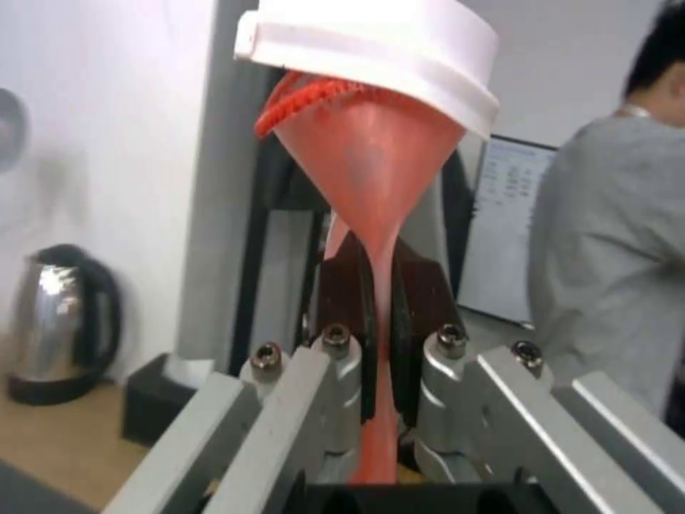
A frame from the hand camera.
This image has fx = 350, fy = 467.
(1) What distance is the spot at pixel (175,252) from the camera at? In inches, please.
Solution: Approximately 30.0 in.
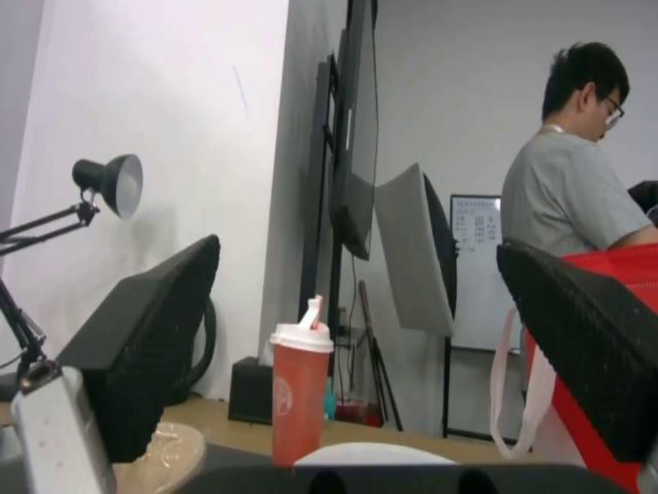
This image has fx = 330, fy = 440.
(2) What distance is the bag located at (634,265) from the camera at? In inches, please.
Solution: Approximately 11.2 in.
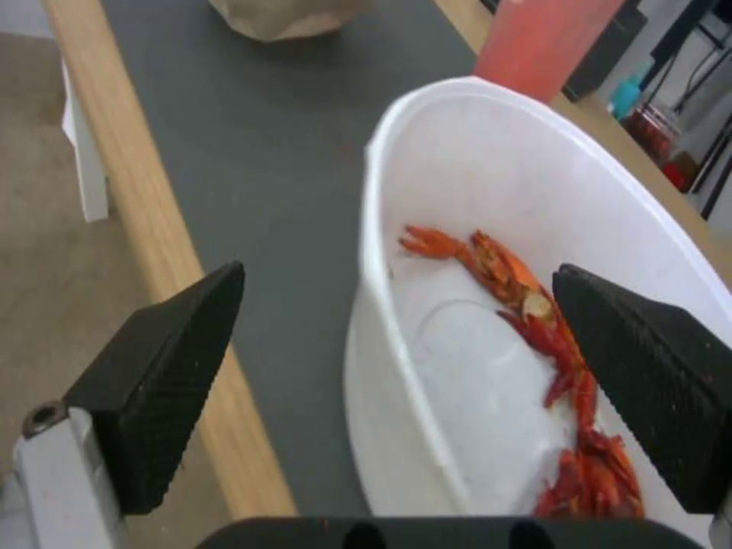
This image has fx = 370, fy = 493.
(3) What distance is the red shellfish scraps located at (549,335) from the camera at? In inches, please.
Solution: Approximately 9.8 in.
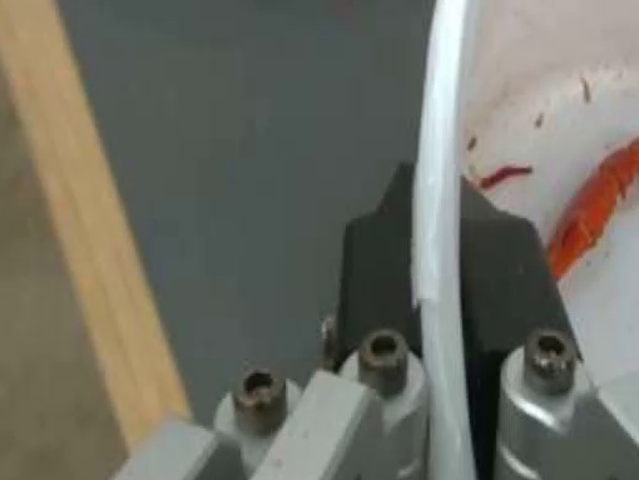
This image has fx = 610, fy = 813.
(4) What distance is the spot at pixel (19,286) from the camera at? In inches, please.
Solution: Approximately 42.3 in.
